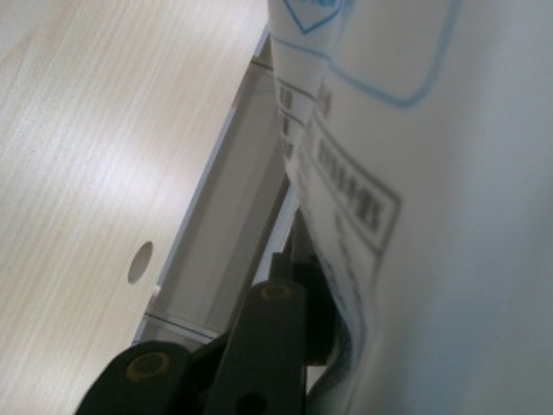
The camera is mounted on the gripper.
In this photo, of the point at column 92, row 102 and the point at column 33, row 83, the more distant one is the point at column 92, row 102.
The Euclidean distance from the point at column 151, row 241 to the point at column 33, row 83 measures 233 mm.
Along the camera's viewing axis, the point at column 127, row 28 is 251 mm out.
